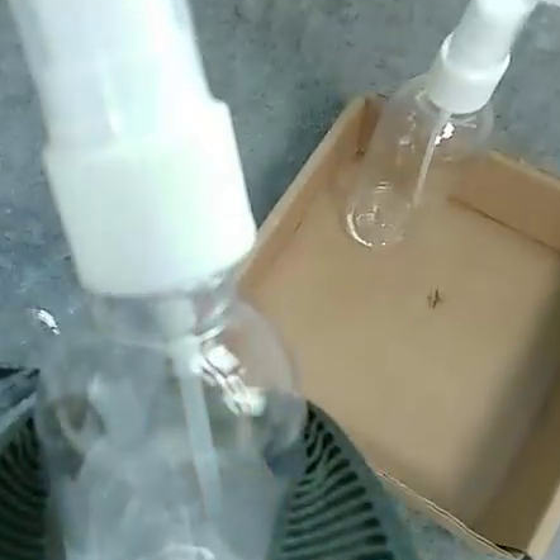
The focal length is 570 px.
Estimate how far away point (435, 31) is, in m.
0.340
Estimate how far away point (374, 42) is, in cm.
33.9
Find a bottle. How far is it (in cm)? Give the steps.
Pixel: (433, 127)
Edges: (403, 87), (483, 149)
Span in pixels = sqrt((483 - 403)^2 + (149 - 87)^2) = 101 px
True span ≈ 3.8 cm
Depth = focal length * true span / span in pixels = 570 * 3.8 / 101 = 21.4 cm
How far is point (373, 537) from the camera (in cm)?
8.2
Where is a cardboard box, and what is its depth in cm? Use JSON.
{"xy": [440, 345], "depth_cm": 27.1}
